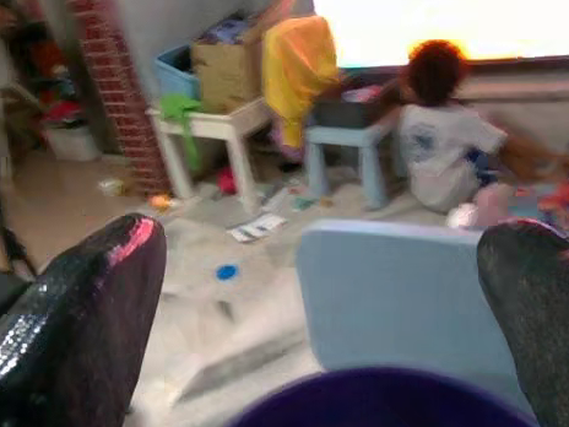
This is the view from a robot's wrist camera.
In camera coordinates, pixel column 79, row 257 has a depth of 7.4 cm.
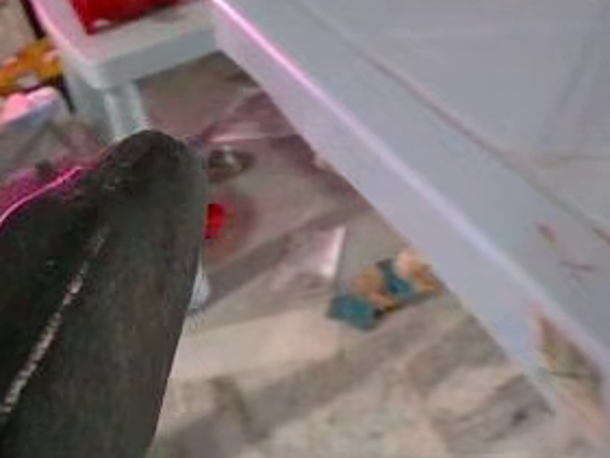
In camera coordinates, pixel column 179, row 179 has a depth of 9.7 cm.
